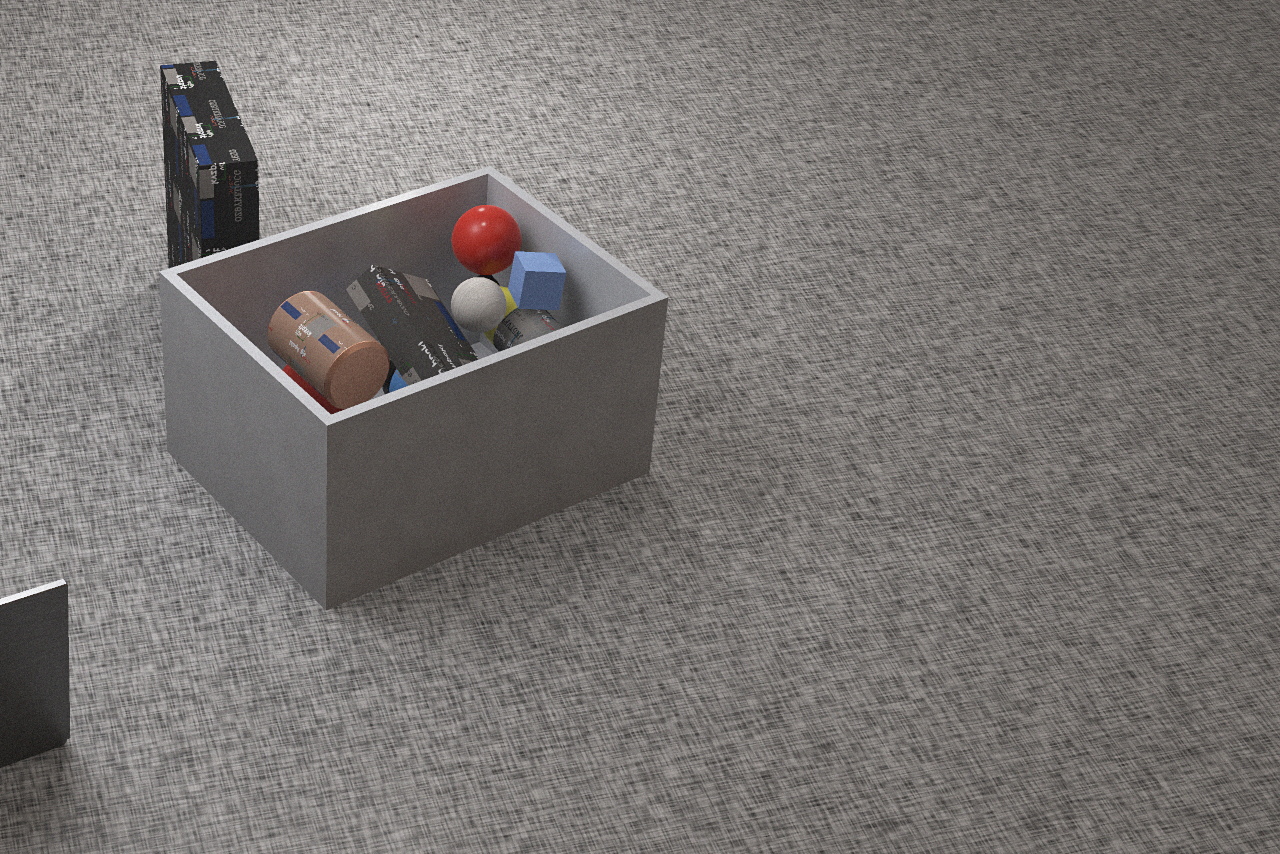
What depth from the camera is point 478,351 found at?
8.551ft

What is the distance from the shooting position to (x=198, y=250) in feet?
8.054

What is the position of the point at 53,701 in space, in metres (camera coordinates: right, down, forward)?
(-0.505, 0.236, 2.018)

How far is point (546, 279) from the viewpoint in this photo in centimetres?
238.8

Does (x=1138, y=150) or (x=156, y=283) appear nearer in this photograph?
(x=156, y=283)

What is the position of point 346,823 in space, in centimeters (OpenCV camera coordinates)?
(-25.3, 34.2, 202.0)

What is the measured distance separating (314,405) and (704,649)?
1.443 feet

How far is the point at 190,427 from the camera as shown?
2352mm

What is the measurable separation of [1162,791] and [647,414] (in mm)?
641

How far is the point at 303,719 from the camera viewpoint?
2.118 m

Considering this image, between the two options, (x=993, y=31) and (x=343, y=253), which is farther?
(x=993, y=31)

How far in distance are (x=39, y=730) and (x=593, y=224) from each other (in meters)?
1.070

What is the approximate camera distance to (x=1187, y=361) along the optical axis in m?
2.715

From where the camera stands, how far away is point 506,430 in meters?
2.274

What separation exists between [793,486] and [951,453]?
0.192 m

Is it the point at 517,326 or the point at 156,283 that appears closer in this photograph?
the point at 517,326

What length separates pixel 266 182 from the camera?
286.6 cm
